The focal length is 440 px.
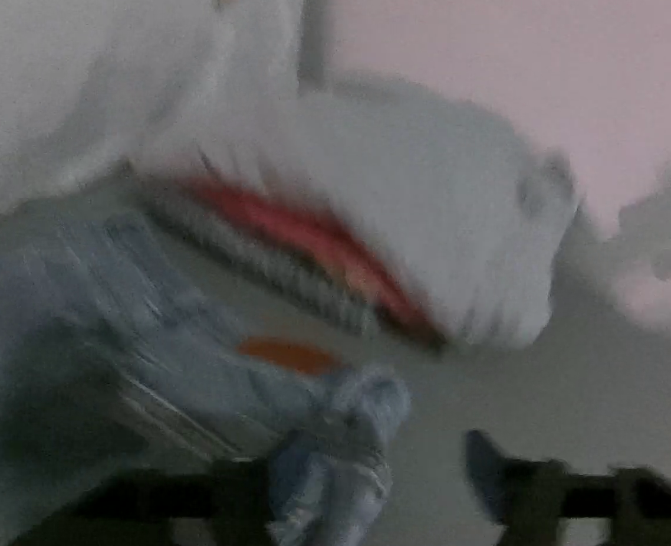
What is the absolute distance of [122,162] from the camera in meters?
0.543

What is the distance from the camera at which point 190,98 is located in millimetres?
580

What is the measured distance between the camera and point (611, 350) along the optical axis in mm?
321

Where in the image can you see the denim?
(57, 298)

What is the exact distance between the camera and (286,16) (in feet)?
2.040

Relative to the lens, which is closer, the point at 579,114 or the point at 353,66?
the point at 579,114

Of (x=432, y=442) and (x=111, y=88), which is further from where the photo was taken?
(x=111, y=88)

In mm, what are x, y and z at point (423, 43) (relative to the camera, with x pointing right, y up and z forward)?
(122, 353, 596)

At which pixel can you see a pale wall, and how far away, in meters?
[558, 39], 0.445 meters

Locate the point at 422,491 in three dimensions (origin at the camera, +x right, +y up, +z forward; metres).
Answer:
(0.045, -0.118, 0.213)

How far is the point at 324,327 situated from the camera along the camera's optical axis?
0.324 m

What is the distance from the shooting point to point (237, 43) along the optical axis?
1.942 ft

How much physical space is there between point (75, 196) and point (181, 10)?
0.942 feet

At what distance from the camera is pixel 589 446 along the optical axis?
0.236m

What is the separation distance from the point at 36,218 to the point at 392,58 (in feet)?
1.844

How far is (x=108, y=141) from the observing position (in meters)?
0.520

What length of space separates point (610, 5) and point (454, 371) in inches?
18.31

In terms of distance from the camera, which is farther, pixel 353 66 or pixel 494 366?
pixel 353 66

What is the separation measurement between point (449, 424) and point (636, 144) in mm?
417
